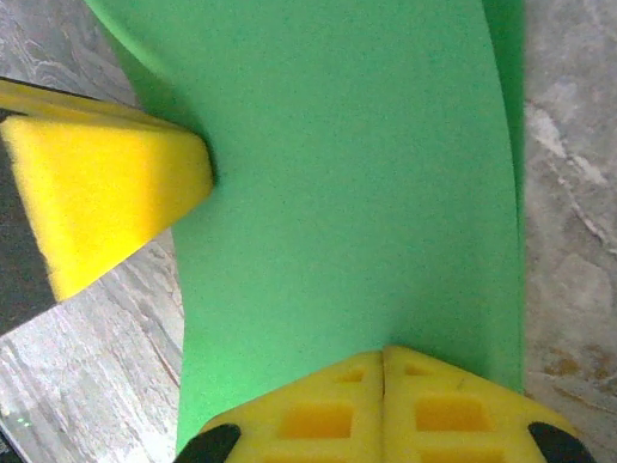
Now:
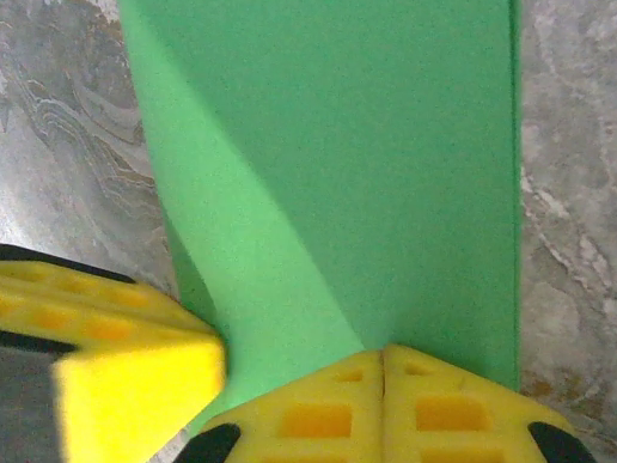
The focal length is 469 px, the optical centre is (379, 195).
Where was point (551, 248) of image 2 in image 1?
[585, 218]
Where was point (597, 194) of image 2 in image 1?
out of view
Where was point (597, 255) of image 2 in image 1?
out of view
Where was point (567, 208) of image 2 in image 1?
[605, 175]
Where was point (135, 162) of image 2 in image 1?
hidden
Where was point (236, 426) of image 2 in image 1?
on the gripper
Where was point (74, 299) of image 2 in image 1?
hidden
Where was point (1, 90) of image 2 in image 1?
out of view
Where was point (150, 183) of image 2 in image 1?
hidden
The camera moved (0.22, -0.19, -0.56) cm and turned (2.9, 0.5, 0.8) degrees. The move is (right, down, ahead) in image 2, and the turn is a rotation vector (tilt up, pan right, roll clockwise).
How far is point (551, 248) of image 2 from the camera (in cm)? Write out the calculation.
In image 1: (585, 218)
Lens distortion: small
With the camera's turn undone = (585, 218) rotated by (-2.9, -0.5, -0.8) degrees = (581, 239)
Shift in x = 581 - 551 = 30 px
Pixels from centre = 581 - 379 = 202 px
Depth = (focal length · move right - pixels from centre · move ahead) / shift = (469 · 0.22 - 202 · (-0.56)) / 30 = (103.18 - (-113.12)) / 30 = 216.3 / 30 = 7.2 cm
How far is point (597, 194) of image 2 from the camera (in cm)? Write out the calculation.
In image 1: out of view, so can't triangulate
Depth ≈ 6.6 cm
